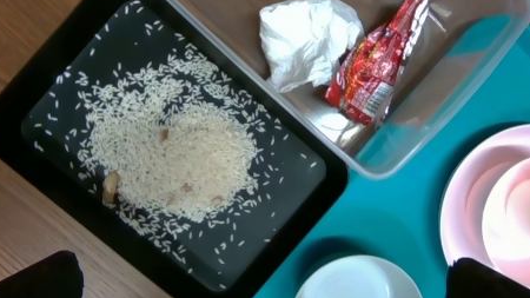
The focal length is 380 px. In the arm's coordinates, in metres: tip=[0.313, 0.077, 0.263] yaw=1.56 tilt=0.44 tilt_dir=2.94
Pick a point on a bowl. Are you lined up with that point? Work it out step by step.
Bowl: pixel (509, 233)
Where the gripper would land: (240, 166)
Offset right in the image ≈ 0.256 m
Offset up in the image ≈ -0.061 m
Image right, in the arm's axes = (cos(yaw), sin(yaw)) = (cos(1.56), sin(1.56)) = (0.011, 1.000)
Image up, in the arm's axes = (-sin(yaw), cos(yaw)) = (-1.000, 0.011)
Move = offset right × image right + offset up × image up = 0.256 × (0.011, 1.000) + (-0.061) × (-1.000, 0.011) = (0.064, 0.255) m
New position = tip + move = (0.313, 0.077) + (0.064, 0.255) = (0.377, 0.332) m
Distance to move = √(0.064² + 0.255²) = 0.263 m
Lined up (within 0.02 m)? 0.263 ≥ 0.02, so no
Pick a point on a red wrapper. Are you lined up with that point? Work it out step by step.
Red wrapper: pixel (383, 55)
Where the gripper would land: (240, 166)
Offset right in the image ≈ 0.115 m
Offset up in the image ≈ 0.097 m
Image right, in the arm's axes = (cos(yaw), sin(yaw)) = (cos(1.56), sin(1.56)) = (0.011, 1.000)
Image up, in the arm's axes = (-sin(yaw), cos(yaw)) = (-1.000, 0.011)
Move = offset right × image right + offset up × image up = 0.115 × (0.011, 1.000) + 0.097 × (-1.000, 0.011) = (-0.096, 0.116) m
New position = tip + move = (0.313, 0.077) + (-0.096, 0.116) = (0.217, 0.193) m
Distance to move = √((-0.096)² + 0.116²) = 0.151 m
Lined up (within 0.02 m)? 0.151 ≥ 0.02, so no
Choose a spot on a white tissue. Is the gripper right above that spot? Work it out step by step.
White tissue: pixel (306, 37)
Where the gripper would land: (240, 166)
Offset right in the image ≈ 0.051 m
Offset up in the image ≈ 0.111 m
Image right, in the arm's axes = (cos(yaw), sin(yaw)) = (cos(1.56), sin(1.56)) = (0.011, 1.000)
Image up, in the arm's axes = (-sin(yaw), cos(yaw)) = (-1.000, 0.011)
Move = offset right × image right + offset up × image up = 0.051 × (0.011, 1.000) + 0.111 × (-1.000, 0.011) = (-0.110, 0.052) m
New position = tip + move = (0.313, 0.077) + (-0.110, 0.052) = (0.203, 0.129) m
Distance to move = √((-0.110)² + 0.052²) = 0.122 m
Lined up (within 0.02 m)? 0.122 ≥ 0.02, so no
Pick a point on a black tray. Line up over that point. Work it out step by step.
Black tray: pixel (19, 114)
Where the gripper would land: (240, 166)
Offset right in the image ≈ -0.200 m
Offset up in the image ≈ 0.045 m
Image right, in the arm's axes = (cos(yaw), sin(yaw)) = (cos(1.56), sin(1.56)) = (0.011, 1.000)
Image up, in the arm's axes = (-sin(yaw), cos(yaw)) = (-1.000, 0.011)
Move = offset right × image right + offset up × image up = -0.200 × (0.011, 1.000) + 0.045 × (-1.000, 0.011) = (-0.047, -0.200) m
New position = tip + move = (0.313, 0.077) + (-0.047, -0.200) = (0.266, -0.123) m
Distance to move = √((-0.047)² + (-0.200)²) = 0.205 m
Lined up to begin with (within 0.02 m)? 0.205 ≥ 0.02, so no
